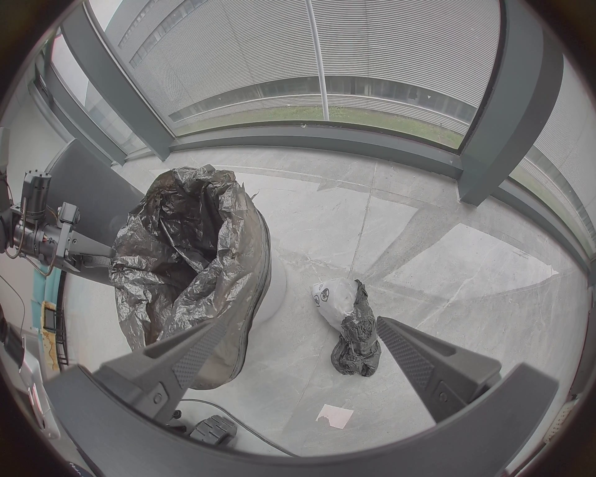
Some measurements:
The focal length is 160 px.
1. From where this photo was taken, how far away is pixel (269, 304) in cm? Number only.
33
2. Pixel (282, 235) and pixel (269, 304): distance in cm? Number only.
16
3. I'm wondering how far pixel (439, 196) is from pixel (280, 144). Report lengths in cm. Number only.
53
